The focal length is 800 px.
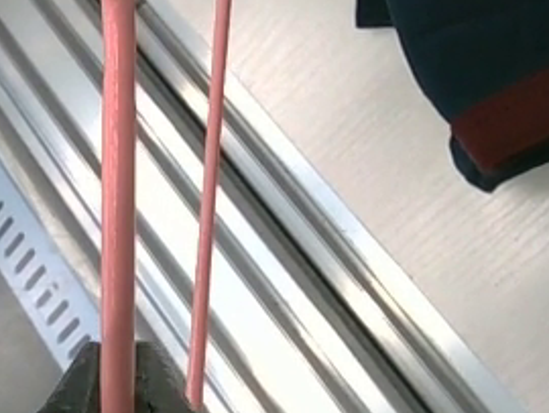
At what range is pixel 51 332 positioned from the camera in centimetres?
39.4

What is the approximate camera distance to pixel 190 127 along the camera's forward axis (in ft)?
1.176

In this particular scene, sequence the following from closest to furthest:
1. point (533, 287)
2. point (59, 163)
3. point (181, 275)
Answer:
point (533, 287), point (181, 275), point (59, 163)

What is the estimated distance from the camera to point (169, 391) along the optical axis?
0.358 ft

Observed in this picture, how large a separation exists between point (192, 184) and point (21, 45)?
128mm

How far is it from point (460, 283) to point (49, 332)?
0.205 meters

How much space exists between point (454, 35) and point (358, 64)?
0.088 m

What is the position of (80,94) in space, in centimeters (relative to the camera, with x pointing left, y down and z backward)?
(9.5, -5.5, -38.4)

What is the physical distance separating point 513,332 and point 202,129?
0.498 feet

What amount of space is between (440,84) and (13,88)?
0.247 metres

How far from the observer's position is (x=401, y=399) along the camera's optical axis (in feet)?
1.041

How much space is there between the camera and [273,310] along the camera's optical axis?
0.340m

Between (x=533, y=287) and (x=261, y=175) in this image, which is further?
(x=261, y=175)

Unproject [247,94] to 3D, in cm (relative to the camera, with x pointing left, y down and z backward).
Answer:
(1.3, -4.8, -34.6)

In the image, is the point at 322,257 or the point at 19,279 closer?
the point at 322,257

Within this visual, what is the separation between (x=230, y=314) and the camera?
35.0cm

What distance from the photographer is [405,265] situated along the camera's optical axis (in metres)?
0.317

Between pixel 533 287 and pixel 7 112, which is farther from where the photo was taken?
pixel 7 112

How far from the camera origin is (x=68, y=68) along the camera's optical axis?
38.8cm

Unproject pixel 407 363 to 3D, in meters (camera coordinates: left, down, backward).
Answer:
(-0.050, 0.060, -0.316)

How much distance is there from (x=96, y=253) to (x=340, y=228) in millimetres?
124

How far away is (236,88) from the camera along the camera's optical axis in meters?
0.348

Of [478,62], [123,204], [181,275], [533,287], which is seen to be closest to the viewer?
[123,204]
